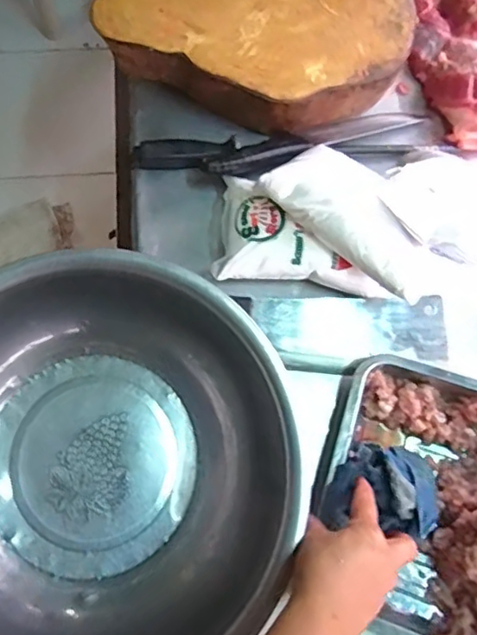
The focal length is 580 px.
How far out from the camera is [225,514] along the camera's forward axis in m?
0.595

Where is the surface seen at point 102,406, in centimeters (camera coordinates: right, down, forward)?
(-14.8, 9.4, 63.4)

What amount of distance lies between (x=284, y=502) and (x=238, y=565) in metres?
0.070

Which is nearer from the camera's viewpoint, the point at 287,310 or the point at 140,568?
the point at 140,568

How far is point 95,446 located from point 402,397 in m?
0.332

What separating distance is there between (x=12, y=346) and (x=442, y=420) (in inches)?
17.85

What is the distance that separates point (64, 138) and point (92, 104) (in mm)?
111

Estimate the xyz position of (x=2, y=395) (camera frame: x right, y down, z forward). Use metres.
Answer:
(-0.247, 0.080, 0.603)

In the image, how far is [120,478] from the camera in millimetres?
627

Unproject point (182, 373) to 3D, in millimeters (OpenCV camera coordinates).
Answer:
(-62, 59, 644)

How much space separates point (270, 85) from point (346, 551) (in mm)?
488

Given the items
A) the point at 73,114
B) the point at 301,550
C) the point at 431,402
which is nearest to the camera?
the point at 301,550

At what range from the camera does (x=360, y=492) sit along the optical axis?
0.571 m

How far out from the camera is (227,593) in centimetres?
53.8

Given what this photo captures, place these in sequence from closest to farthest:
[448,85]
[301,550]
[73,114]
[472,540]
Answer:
[301,550] → [472,540] → [448,85] → [73,114]

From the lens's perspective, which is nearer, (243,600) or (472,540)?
(243,600)

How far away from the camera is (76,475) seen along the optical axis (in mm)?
616

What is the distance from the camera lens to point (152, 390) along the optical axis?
64.8 cm

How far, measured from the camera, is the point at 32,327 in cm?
57.8

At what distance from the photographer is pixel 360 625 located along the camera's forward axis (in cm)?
49.0

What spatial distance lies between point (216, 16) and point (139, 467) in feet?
1.751

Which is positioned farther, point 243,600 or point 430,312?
point 430,312

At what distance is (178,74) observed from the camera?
69.5cm
